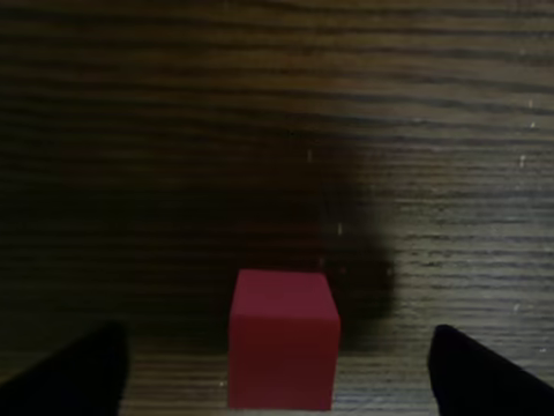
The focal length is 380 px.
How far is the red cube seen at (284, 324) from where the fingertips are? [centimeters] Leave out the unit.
1.3
